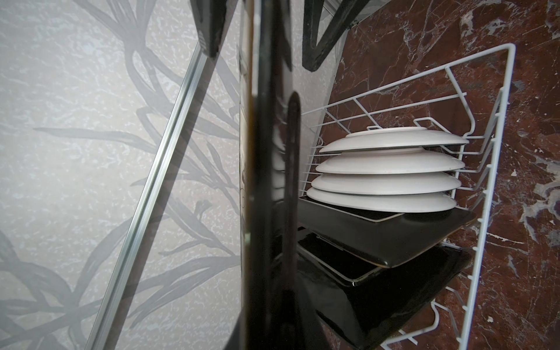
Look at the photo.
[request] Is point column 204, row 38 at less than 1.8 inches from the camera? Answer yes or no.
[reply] No
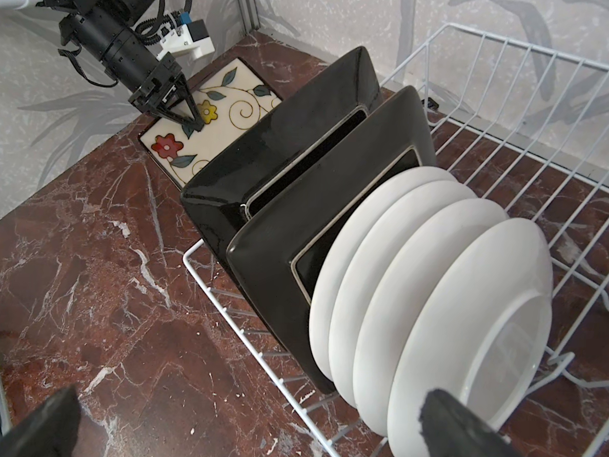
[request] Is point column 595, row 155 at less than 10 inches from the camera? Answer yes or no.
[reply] No
